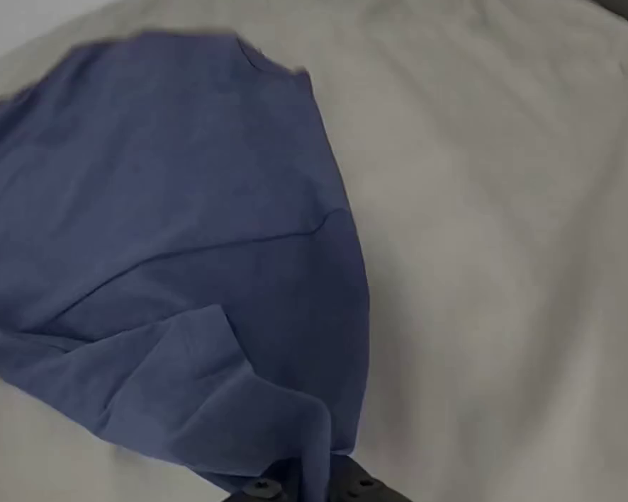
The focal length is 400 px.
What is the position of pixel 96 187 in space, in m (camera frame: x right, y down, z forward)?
(-0.141, -0.043, 0.237)

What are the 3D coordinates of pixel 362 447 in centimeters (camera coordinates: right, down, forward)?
(1.9, 7.7, 14.4)

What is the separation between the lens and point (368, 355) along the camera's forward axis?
0.546 feet

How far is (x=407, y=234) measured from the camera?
0.205 metres

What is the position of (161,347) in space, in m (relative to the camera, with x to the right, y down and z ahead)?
(-0.068, 0.042, 0.168)

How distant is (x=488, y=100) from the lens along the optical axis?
0.901 feet

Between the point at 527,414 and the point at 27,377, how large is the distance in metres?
0.235

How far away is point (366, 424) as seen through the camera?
0.150 meters

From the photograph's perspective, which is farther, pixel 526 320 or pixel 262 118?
pixel 262 118

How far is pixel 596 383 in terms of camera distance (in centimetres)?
14.6

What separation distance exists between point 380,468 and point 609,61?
43.2cm

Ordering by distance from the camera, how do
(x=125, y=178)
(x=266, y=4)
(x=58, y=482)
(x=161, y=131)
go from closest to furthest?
(x=58, y=482)
(x=125, y=178)
(x=161, y=131)
(x=266, y=4)

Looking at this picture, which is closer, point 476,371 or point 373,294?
point 476,371

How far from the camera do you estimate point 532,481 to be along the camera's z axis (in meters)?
0.127

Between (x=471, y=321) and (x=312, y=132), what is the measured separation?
151 millimetres

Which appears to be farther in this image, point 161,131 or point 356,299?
point 161,131

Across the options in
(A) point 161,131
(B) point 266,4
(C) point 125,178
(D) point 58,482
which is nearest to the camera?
(D) point 58,482

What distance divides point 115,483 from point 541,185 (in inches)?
10.86

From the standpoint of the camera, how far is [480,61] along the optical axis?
31.2cm

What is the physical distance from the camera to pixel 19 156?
0.268 meters

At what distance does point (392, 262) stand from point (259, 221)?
71 millimetres

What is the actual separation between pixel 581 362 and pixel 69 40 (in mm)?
709

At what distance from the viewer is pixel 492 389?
0.152 m
